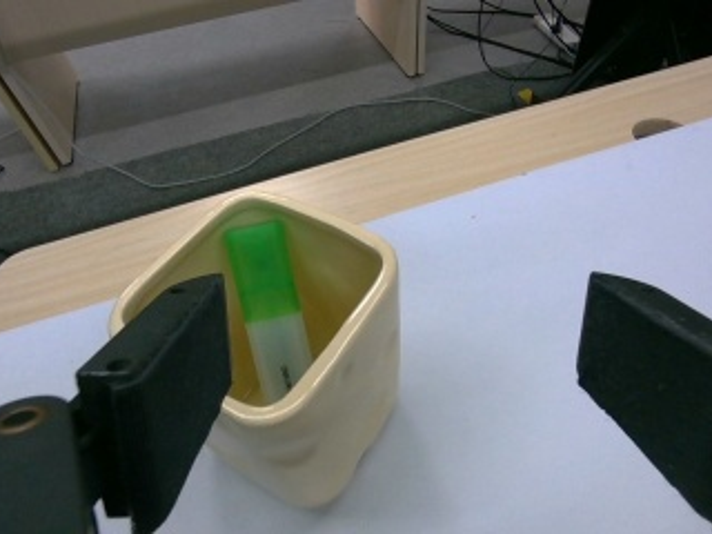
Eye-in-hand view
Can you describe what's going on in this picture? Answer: A gripper with two dark jaws is positioned around the rim of a cream-coloured container holding a green and white highlighter. The container stands on a white surface on a light wooden table. Beyond the table there is a grey floor, with some furniture legs and a tangle of dark cables.
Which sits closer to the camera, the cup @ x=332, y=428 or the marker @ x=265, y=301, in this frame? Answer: the cup
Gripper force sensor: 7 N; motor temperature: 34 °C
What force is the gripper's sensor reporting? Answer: The gripper force sensor reads 7 N.
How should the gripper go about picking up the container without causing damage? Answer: Close the jaws gently on its wall and keep it upright, since it may be breakable and has something loose inside.
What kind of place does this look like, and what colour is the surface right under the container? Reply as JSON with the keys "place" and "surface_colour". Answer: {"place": "office or lab", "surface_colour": "white"}
